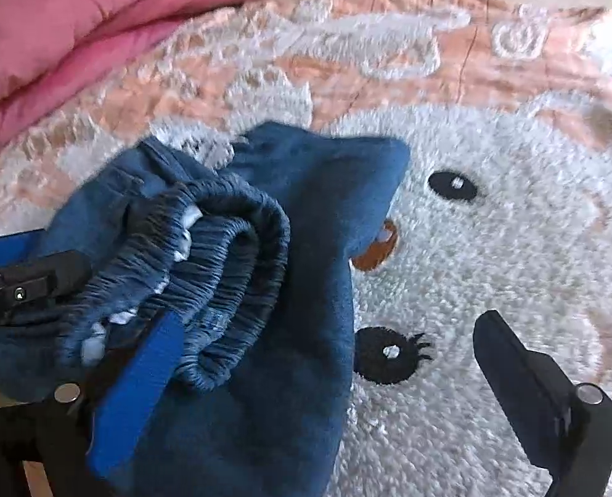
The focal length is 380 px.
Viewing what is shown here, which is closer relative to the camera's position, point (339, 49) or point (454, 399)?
point (454, 399)

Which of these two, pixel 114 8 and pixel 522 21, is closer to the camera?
pixel 522 21

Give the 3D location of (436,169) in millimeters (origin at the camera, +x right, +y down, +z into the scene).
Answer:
(81, -48, 221)

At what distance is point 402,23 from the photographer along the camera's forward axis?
38.4 centimetres

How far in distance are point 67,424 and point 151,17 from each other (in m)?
0.703

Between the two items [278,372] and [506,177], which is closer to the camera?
[278,372]

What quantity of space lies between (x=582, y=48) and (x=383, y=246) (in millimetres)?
349

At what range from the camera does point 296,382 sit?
0.136 m

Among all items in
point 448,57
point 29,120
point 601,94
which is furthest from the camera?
point 29,120

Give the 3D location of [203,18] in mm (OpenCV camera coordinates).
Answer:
(-191, -403, 566)

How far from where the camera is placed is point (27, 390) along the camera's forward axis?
0.120 meters

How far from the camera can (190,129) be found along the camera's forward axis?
12.17 inches

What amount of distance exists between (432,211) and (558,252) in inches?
2.90

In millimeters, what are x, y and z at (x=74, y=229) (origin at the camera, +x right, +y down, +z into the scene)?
(-126, -7, 179)

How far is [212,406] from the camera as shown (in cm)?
14.4

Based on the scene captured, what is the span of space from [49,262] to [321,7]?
1.562 feet

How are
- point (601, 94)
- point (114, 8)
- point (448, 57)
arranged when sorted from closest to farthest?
point (601, 94), point (448, 57), point (114, 8)

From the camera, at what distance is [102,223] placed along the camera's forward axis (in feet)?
0.597

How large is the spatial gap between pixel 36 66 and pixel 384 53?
0.488 m

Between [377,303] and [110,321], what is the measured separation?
0.115 metres

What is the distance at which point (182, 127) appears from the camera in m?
0.314

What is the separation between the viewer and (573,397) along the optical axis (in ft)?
0.205

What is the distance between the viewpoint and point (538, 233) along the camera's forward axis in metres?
0.170
